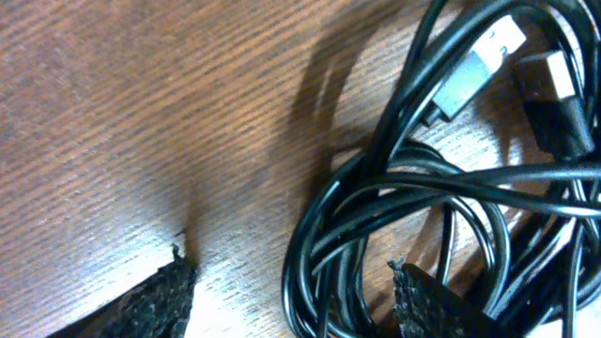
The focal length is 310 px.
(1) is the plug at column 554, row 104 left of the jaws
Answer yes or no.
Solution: no
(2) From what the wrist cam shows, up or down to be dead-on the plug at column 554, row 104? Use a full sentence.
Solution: In the wrist camera frame, the gripper points at the plug at column 554, row 104 by going up.
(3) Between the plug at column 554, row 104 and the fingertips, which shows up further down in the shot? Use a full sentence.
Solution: In the shot, the fingertips appear further down.
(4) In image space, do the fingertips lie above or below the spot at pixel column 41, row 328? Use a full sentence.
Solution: The fingertips appear above the spot at pixel column 41, row 328 in the 2D image.
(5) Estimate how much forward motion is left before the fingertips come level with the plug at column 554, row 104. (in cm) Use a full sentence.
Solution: The gripper's remaining advance to be level with the plug at column 554, row 104 is 1.0 centimetres.
